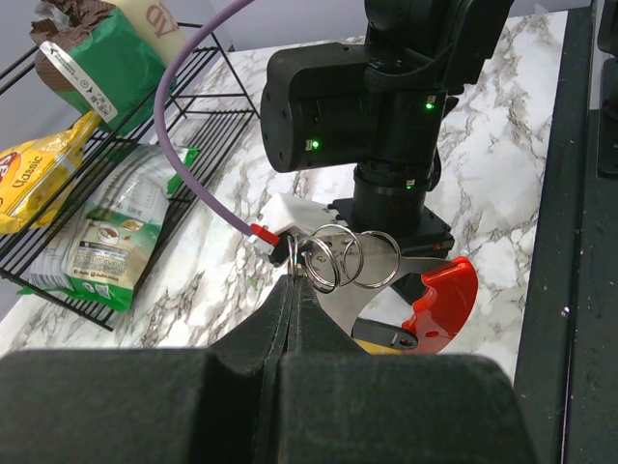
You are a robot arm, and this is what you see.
Pixel x=223, y=328 — depth?
Answer:
17.4 inches or so.
between pixel x=21, y=116 and pixel x=472, y=368 which is further from camera
Answer:
Pixel x=21, y=116 is further.
Depth estimate for pixel x=536, y=226, please.
Answer:
I'd say 15.2 inches.
Please identify which of pixel x=393, y=307 and pixel x=184, y=371 is nearest the camera.
Answer:
Pixel x=184, y=371, it seems.
